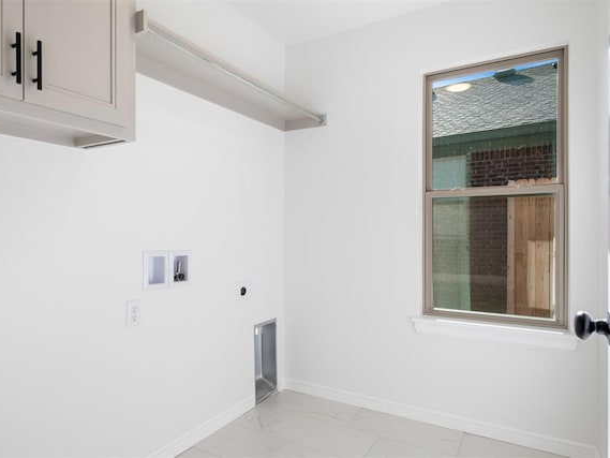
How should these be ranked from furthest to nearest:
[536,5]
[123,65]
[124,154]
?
[536,5] → [124,154] → [123,65]

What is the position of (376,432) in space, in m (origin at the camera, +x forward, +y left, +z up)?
(2.59, -0.45, -1.28)

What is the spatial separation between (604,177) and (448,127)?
0.96 metres

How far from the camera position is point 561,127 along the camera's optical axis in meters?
2.45

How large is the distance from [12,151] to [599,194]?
9.17ft

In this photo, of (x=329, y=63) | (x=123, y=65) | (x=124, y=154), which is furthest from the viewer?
(x=329, y=63)

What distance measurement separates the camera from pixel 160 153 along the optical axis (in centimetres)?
221

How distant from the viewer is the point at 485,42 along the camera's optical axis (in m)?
2.58

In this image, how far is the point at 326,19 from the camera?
2878 mm

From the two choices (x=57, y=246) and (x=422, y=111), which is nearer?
(x=57, y=246)

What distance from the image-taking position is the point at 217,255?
261cm

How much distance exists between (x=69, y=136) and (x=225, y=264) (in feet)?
4.13

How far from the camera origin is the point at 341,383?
10.00 ft

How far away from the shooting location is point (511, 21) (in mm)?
2497

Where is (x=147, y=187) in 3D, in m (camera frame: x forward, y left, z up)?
(2.14, 0.83, 0.22)

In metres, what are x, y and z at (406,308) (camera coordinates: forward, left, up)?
(2.81, -0.69, -0.54)

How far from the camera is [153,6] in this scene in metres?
2.14

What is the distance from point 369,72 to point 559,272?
1784 mm

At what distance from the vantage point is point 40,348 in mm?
1670

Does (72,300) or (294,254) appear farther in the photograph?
(294,254)

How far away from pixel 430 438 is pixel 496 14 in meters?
2.62

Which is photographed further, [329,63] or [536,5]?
[329,63]

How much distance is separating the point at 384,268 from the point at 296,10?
1.86 m
